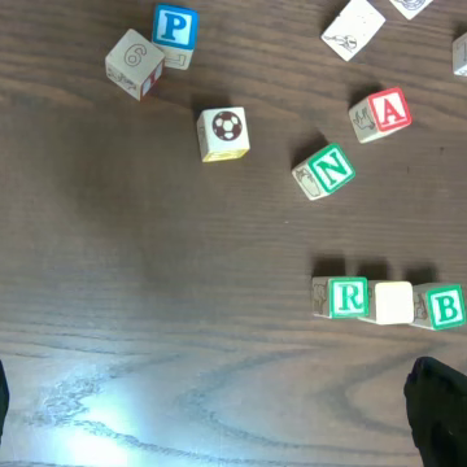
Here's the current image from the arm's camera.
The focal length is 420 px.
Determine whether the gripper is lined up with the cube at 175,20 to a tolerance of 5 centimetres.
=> No.
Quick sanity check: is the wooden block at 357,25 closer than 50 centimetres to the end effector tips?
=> Yes.
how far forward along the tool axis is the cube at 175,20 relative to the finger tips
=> About 0.260 metres.
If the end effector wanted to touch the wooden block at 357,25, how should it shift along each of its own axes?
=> 0.118 metres right, 0.075 metres up, 0.286 metres forward.
